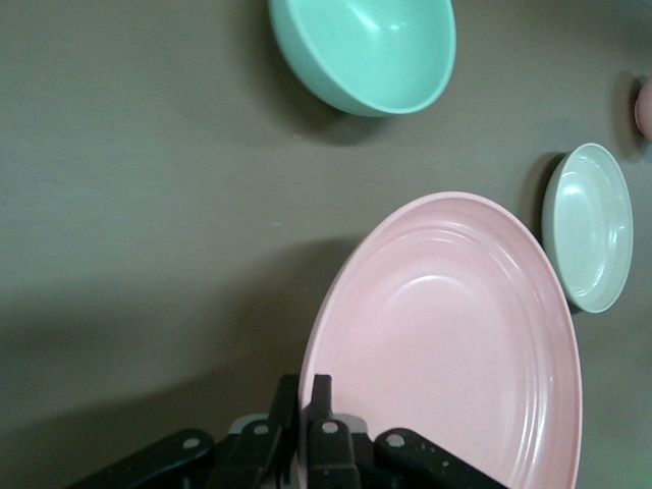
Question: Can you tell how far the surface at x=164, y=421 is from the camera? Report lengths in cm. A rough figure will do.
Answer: About 22 cm.

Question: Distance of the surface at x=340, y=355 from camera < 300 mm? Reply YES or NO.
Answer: YES.

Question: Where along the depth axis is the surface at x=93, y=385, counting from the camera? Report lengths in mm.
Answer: About 197 mm.

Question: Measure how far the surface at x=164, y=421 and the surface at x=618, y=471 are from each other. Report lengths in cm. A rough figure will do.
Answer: About 60 cm.

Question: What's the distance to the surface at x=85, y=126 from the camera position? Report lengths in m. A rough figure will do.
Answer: About 0.20 m.

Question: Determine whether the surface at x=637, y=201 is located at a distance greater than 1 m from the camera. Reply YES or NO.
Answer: NO.

